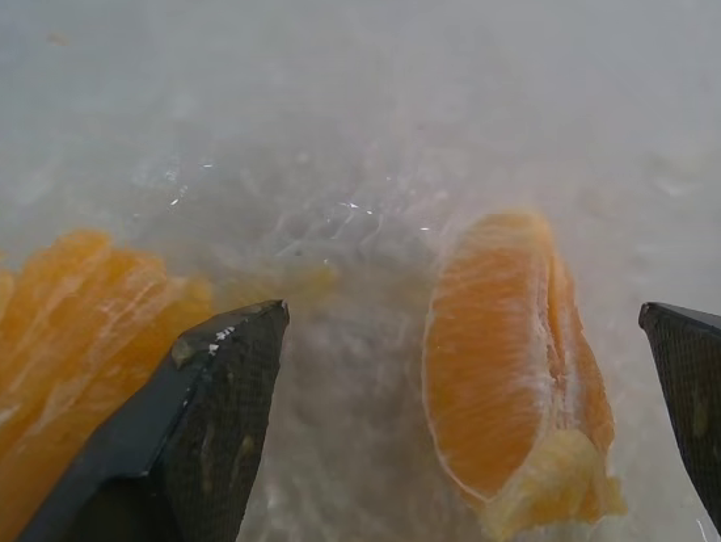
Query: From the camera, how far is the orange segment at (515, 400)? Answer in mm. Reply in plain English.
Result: The depth is 91 mm.
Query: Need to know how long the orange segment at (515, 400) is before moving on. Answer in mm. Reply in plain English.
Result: I make the orange segment at (515, 400) about 57 mm.
